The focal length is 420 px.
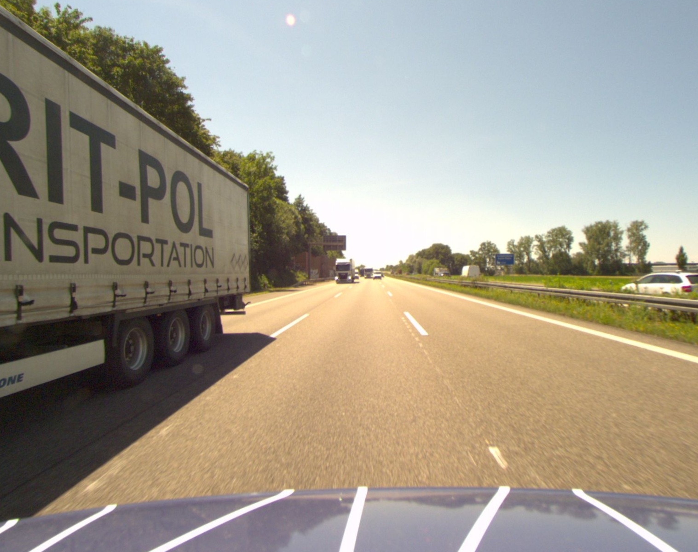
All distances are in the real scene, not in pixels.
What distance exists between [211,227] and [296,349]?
10.4 feet

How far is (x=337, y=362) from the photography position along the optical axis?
25.7 ft

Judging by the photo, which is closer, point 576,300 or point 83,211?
point 83,211

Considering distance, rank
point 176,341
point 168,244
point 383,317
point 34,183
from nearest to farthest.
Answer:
point 34,183 → point 168,244 → point 176,341 → point 383,317

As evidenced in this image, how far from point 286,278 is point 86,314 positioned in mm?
55653

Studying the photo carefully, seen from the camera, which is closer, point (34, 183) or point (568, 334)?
point (34, 183)

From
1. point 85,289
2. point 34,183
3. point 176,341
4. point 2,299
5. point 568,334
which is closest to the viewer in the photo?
point 2,299

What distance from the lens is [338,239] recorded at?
7683 centimetres

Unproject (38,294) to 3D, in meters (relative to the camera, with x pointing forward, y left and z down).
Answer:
(4.21, 3.04, 0.19)

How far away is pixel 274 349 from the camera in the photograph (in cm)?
931

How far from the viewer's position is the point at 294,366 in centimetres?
758

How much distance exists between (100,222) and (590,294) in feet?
51.1

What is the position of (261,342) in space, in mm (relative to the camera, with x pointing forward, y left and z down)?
(10276, 2130, 1626)

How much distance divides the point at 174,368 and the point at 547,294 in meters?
16.0

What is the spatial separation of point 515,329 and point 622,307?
13.0 feet

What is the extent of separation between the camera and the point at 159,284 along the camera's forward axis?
6.63 meters

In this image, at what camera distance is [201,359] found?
8.50 metres

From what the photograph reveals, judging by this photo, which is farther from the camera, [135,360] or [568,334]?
[568,334]

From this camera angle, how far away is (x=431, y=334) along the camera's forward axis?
1097 cm

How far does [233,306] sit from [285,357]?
2.93m

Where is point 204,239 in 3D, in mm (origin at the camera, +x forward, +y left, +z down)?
(8473, 2884, -716)

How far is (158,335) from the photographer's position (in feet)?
22.6

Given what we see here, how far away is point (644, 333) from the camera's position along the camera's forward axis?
958cm
